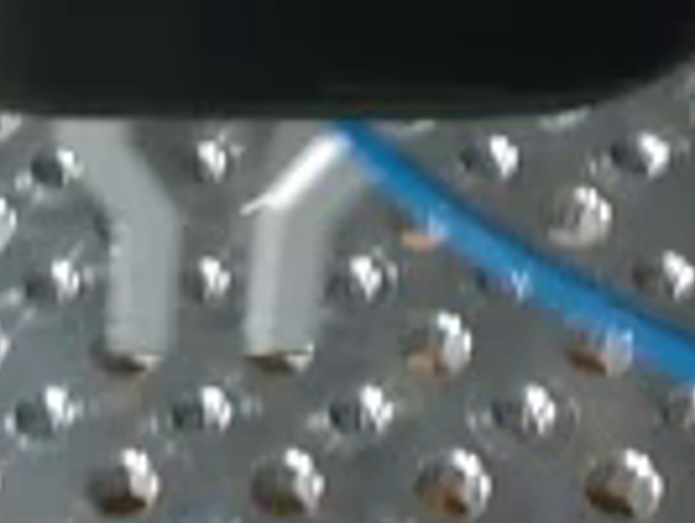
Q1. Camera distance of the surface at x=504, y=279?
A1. approximately 21.5 cm

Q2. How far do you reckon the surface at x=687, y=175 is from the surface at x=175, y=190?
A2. approximately 6.9 cm

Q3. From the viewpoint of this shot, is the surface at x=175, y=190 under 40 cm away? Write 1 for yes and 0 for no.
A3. 1

